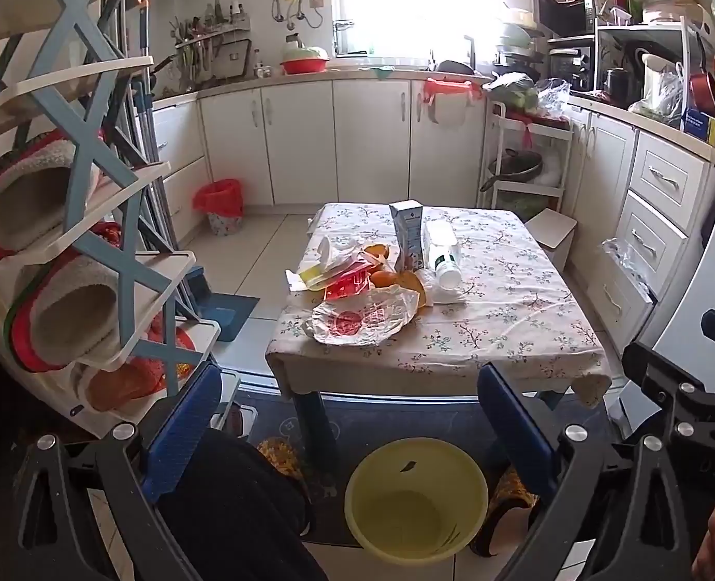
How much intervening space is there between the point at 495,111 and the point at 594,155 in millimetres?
473

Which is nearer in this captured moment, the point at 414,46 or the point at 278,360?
the point at 278,360

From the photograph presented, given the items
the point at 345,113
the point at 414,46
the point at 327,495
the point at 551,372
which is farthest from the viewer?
the point at 414,46

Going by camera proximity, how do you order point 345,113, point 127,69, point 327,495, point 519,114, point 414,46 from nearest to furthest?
1. point 127,69
2. point 327,495
3. point 519,114
4. point 345,113
5. point 414,46

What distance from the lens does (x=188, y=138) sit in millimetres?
1334

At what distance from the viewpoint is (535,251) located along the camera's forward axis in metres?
0.60

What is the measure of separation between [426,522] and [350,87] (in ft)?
5.30

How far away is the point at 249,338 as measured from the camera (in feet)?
3.31

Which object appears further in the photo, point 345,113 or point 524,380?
point 345,113

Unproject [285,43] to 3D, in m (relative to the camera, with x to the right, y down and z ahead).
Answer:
(-0.433, -1.517, 1.496)

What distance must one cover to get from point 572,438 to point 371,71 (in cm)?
154.5

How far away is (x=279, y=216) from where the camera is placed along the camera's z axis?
1.73 meters

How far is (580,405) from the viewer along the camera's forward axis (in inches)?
29.04

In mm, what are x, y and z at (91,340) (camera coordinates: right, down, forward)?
(-343, 71, 304)

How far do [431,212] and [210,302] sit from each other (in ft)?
2.87

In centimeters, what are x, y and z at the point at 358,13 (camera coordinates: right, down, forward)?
(2.4, -169.5, 141.6)

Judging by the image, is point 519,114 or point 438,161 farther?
point 438,161

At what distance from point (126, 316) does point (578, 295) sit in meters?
1.43

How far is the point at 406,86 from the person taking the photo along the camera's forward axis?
123.8 centimetres

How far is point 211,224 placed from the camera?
60.98 inches

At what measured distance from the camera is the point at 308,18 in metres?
1.40

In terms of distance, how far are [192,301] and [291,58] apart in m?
1.28

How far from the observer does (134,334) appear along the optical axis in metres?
0.33
